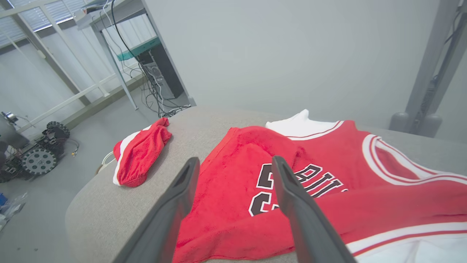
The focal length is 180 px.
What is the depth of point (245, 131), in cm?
35.4
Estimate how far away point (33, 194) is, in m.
1.230
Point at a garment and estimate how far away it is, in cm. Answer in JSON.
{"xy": [136, 151], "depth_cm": 39.5}
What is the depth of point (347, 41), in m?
0.466
